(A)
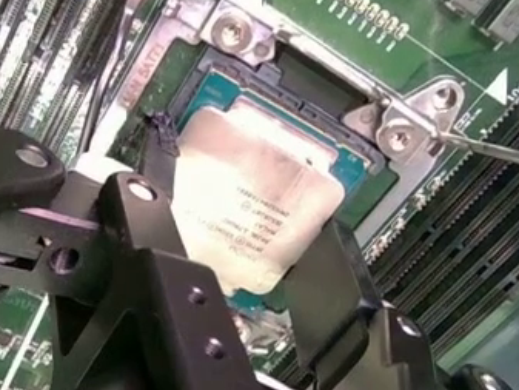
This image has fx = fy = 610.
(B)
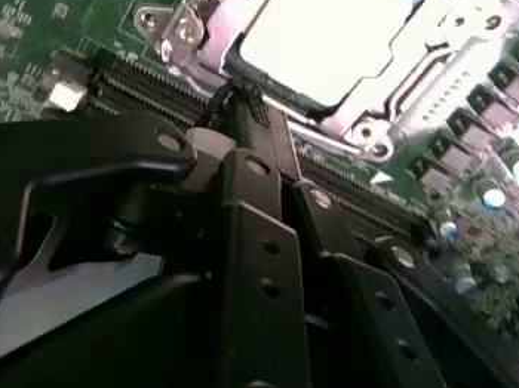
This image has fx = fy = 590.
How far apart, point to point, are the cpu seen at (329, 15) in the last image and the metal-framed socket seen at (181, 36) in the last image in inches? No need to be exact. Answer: 2 inches.
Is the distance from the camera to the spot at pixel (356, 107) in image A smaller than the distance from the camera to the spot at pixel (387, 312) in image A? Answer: No.
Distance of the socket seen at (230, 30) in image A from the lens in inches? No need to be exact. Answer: 5 inches.
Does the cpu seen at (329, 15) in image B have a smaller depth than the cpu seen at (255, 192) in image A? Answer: No.
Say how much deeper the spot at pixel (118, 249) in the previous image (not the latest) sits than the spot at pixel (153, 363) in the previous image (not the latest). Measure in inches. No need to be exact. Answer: 1 inch.
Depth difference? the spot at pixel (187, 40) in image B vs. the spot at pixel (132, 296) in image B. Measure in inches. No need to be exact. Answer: 4 inches.
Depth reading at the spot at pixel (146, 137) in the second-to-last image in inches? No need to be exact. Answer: 5 inches.
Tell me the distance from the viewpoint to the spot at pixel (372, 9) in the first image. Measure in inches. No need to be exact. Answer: 5 inches.
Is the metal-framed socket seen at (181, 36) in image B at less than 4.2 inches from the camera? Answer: No.
